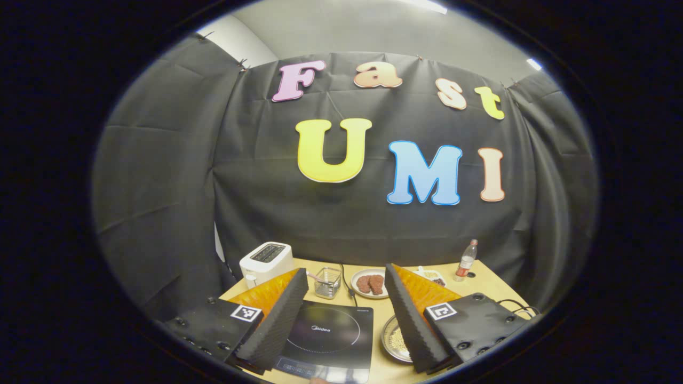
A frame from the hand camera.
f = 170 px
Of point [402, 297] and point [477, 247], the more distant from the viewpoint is point [477, 247].
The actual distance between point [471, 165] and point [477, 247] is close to 543 mm.
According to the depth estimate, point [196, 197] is 674 mm from the camera.
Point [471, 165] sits 676 mm from the camera.
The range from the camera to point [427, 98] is 657 mm.
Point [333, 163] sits 793 mm from the camera.
